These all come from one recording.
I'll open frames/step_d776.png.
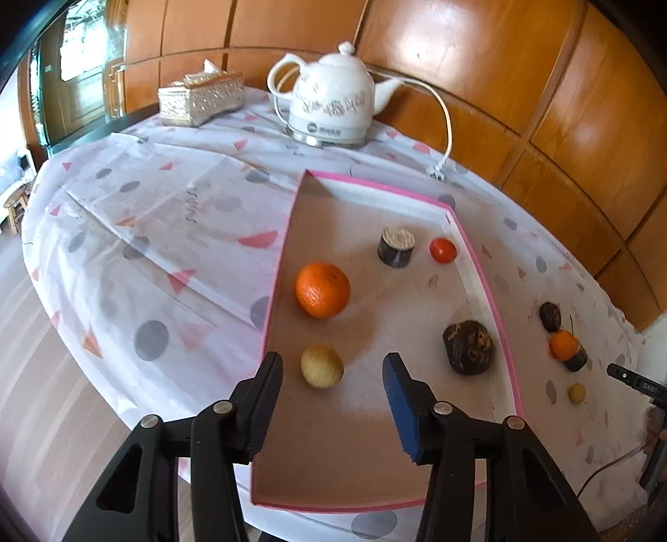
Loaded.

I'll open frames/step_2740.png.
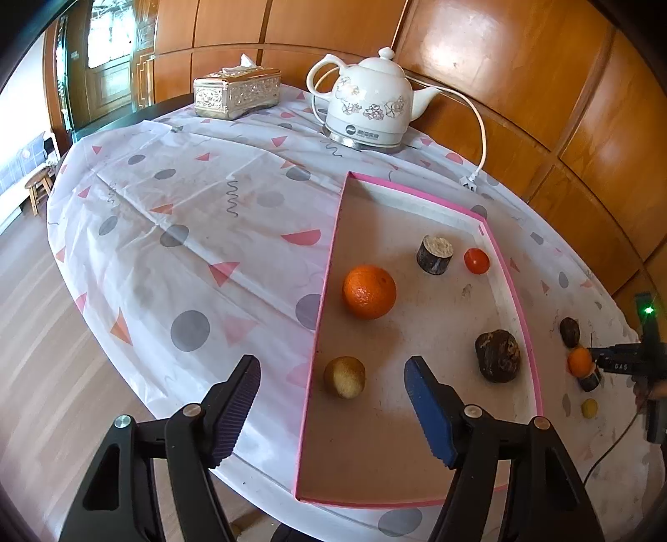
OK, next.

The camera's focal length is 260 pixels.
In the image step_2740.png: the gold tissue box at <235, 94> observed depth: 36.4cm.
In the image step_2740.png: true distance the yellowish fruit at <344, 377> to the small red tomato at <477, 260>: 19.6cm.
